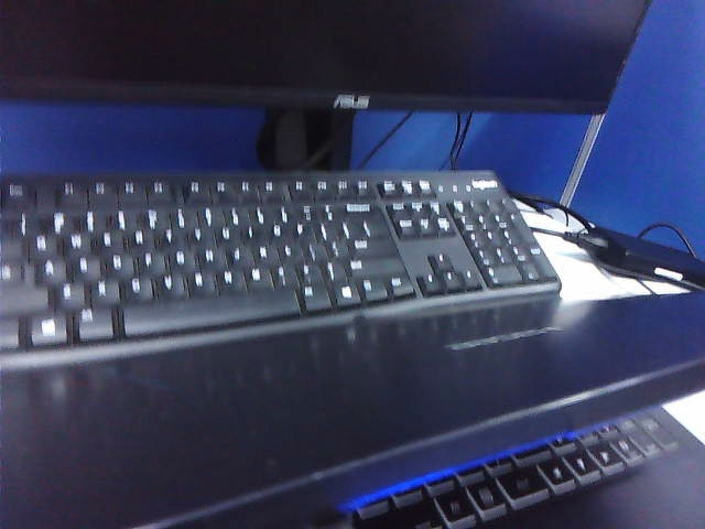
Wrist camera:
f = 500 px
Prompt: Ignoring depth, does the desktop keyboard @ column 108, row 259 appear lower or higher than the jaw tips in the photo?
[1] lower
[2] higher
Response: 2

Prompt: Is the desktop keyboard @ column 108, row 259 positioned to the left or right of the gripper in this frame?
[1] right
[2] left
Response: 2

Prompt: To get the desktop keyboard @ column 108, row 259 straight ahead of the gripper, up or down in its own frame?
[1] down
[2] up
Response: 1

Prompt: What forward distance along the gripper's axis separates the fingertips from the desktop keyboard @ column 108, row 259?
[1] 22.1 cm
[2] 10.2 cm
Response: 1

